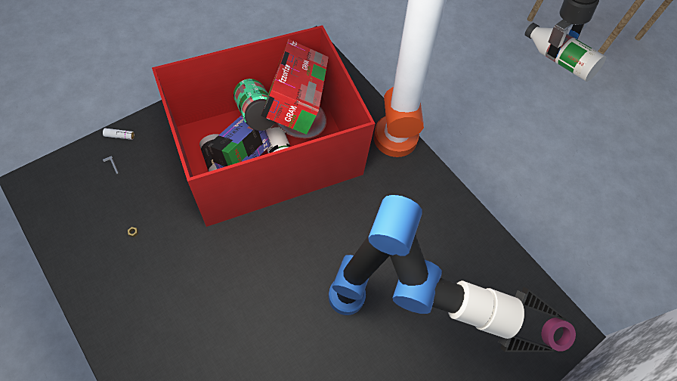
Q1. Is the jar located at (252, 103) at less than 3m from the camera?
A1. Yes

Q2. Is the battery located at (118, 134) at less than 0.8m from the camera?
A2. No

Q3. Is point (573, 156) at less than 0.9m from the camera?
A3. No

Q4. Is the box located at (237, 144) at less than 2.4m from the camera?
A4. Yes

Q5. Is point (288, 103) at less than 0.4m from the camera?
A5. No

